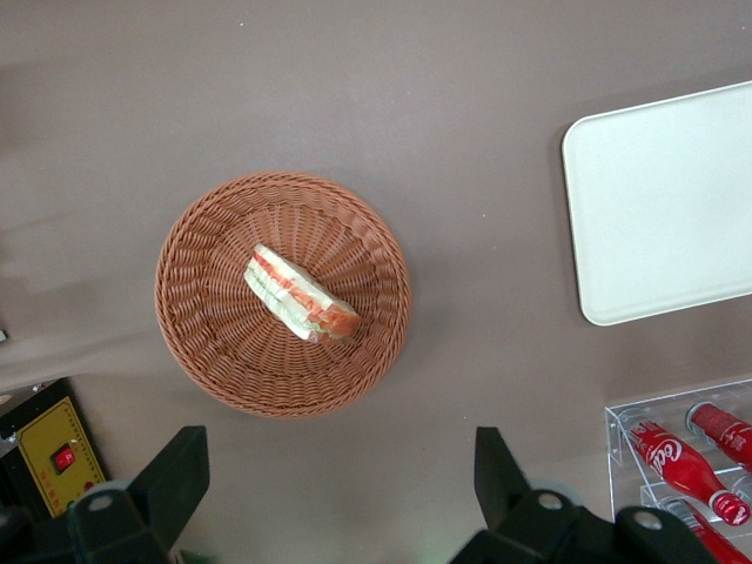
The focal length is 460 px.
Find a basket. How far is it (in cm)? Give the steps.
Position in the image: (213, 341)
Endpoints: (155, 295), (410, 295)
Size in pixels = 410 - 155 = 255 px
True size ≈ 29.1 cm
Distance = focal length × true size / size in pixels = 460 × 29.1 / 255 = 52.5 cm
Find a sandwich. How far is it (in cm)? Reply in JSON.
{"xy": [300, 295], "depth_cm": 47.3}
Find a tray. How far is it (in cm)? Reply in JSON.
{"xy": [670, 200], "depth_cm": 56.9}
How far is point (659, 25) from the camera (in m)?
0.527
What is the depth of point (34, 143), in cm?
52.9
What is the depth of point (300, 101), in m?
0.530
